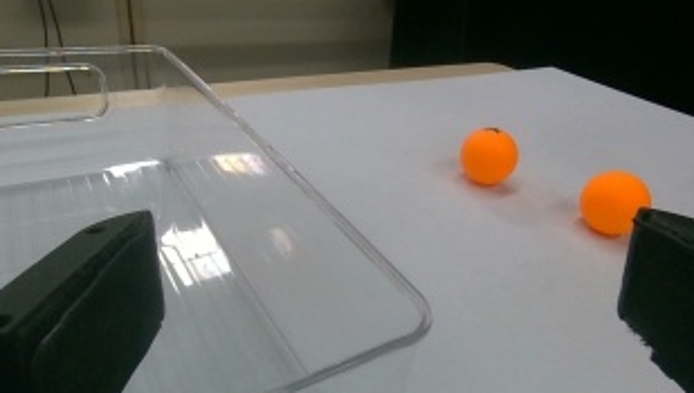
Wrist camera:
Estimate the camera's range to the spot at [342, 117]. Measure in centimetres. About 43.5 cm from the camera.
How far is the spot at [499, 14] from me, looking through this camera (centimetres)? Around 135.0 cm.
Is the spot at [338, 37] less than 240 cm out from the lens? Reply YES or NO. YES
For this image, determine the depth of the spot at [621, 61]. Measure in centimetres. 102.8 cm or so.
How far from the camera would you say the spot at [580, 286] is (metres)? About 0.266 m.
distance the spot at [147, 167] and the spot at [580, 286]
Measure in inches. My estimate is 10.7 in.
